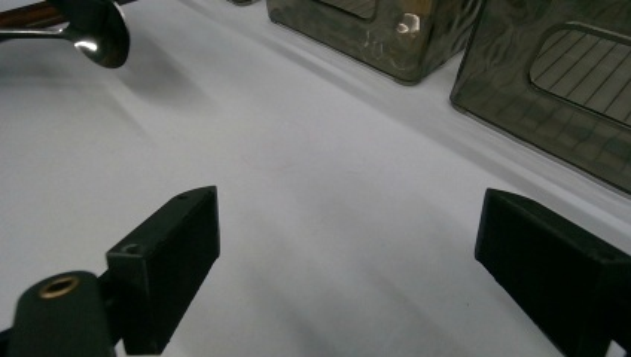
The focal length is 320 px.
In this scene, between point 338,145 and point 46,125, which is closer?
point 338,145

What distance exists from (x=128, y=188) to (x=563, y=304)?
17.9 cm

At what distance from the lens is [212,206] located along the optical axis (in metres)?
0.09

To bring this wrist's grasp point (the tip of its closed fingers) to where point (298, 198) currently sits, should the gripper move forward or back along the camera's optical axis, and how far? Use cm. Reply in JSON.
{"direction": "forward", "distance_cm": 4.5}

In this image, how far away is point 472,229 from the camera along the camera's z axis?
0.14m

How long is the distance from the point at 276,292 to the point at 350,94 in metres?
0.13

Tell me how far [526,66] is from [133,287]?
17.8 centimetres

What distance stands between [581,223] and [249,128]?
0.17 metres

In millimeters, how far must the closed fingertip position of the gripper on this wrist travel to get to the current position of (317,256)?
38

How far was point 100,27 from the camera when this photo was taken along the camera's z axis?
0.17 meters

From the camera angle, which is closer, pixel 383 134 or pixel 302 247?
pixel 302 247

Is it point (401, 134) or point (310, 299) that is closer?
point (310, 299)

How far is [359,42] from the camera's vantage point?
215 millimetres

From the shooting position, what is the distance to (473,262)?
0.13 m

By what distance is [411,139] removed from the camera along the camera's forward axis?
0.18 meters

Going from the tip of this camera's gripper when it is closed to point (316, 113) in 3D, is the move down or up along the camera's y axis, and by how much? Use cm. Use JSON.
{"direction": "up", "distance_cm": 4.6}

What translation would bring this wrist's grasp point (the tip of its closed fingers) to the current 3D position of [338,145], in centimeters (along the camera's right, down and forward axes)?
(0.4, -2.5, 6.6)

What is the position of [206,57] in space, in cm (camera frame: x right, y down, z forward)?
(-8.2, -9.1, 24.3)

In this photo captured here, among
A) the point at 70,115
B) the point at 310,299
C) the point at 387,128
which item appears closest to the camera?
the point at 310,299

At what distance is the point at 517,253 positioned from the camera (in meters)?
0.08

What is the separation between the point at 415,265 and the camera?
133mm

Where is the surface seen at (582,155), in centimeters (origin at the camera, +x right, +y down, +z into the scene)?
(13.0, -1.1, 15.5)

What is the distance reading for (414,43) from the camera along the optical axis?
189 millimetres

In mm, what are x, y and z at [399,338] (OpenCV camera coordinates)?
(30, 58, 116)

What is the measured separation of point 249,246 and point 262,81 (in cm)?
12.4

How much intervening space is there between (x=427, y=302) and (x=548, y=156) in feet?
0.35

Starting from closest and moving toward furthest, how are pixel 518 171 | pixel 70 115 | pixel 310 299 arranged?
pixel 310 299
pixel 518 171
pixel 70 115
